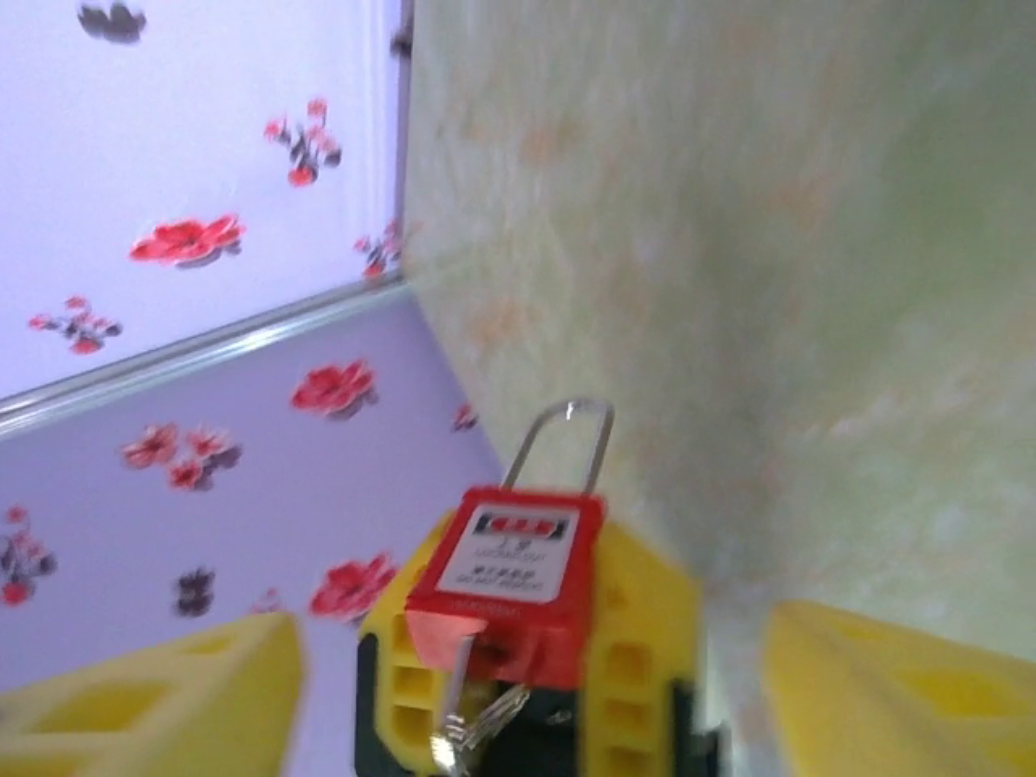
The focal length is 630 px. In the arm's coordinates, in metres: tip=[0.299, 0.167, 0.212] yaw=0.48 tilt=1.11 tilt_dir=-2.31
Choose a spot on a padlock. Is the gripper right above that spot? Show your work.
Padlock: pixel (510, 567)
Spot straight below the gripper: right of the image
Gap right in the image: about -0.032 m
Gap up in the image: about -0.036 m
Image right, in the arm's axes = (cos(yaw), sin(yaw)) = (cos(0.48), sin(0.48)) = (0.887, 0.462)
Image up, in the arm's axes = (-sin(yaw), cos(yaw)) = (-0.462, 0.887)
Move = gap right * image right + gap up * image up = -0.032 * (0.887, 0.462) + (-0.036) * (-0.462, 0.887) = (-0.012, -0.047) m
Goal = tip + move = (0.299, 0.167) + (-0.012, -0.047) = (0.287, 0.120) m
Distance to move = sqrt((-0.012)^2 + (-0.047)^2) = 0.049 m
Lined up (within 0.02 m)? 0.049 >= 0.02, so no
